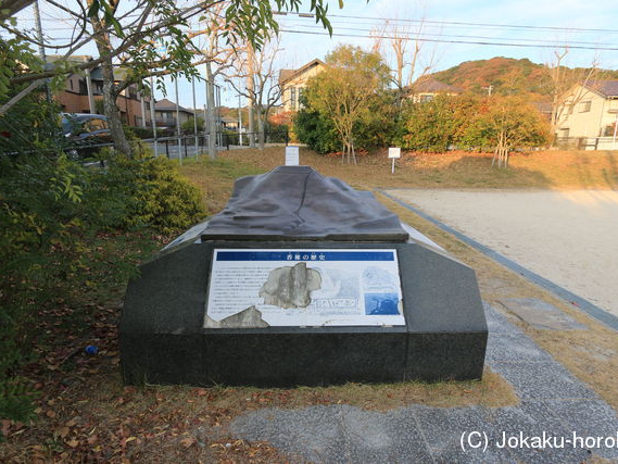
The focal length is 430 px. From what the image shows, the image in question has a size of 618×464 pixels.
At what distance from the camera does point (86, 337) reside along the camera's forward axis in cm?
342

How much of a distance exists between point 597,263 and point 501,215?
3.91 meters

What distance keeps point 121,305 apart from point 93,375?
126cm

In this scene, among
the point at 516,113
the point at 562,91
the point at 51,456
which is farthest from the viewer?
the point at 562,91

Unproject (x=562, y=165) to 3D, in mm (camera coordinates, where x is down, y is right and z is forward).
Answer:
(-2919, 11151, 18865)

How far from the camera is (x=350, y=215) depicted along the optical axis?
333 cm

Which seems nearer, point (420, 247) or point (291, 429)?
point (291, 429)

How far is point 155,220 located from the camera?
6.05 m

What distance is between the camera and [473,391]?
277cm

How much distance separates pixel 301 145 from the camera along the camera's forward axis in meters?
25.5

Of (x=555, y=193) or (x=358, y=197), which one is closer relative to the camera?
(x=358, y=197)

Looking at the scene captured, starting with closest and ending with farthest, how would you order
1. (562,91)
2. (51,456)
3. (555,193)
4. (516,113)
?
(51,456)
(555,193)
(516,113)
(562,91)

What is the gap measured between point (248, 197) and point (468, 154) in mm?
19694

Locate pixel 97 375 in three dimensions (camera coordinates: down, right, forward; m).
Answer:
(0.95, -1.40, 2.88)

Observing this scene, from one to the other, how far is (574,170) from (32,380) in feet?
67.6

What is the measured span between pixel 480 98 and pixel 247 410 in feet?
73.2

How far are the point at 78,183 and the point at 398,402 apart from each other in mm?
2203

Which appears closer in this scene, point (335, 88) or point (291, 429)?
point (291, 429)

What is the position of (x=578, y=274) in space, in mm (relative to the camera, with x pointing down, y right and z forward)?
(561, 3571, 5672)

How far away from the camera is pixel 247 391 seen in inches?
108

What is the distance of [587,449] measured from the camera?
90.7 inches

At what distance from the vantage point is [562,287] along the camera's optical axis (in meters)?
5.11

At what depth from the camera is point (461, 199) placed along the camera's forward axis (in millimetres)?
12615
